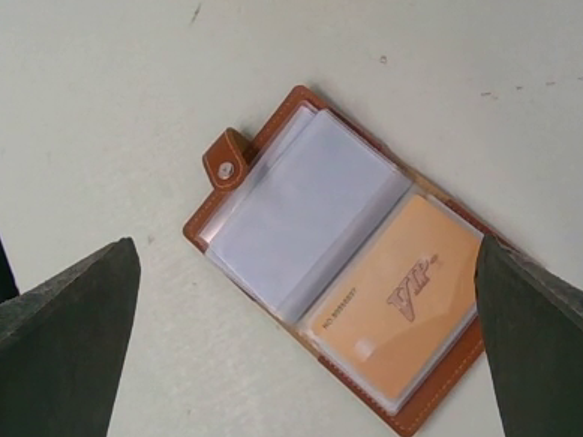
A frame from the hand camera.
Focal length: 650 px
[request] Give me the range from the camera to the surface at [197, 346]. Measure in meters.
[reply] ~0.349m
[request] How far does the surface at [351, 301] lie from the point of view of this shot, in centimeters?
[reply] ~31.9cm
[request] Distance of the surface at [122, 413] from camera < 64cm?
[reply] yes
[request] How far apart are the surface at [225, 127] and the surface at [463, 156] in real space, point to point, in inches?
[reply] ~5.1in
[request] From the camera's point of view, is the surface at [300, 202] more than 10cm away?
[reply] yes
